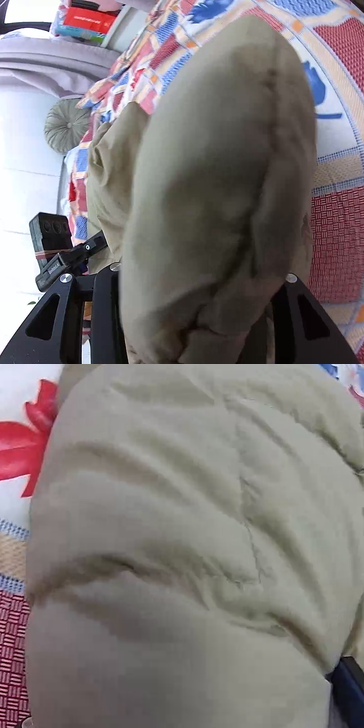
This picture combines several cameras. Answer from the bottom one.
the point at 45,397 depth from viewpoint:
17 cm.
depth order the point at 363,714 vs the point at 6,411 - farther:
The point at 6,411.
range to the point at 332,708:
8 cm.
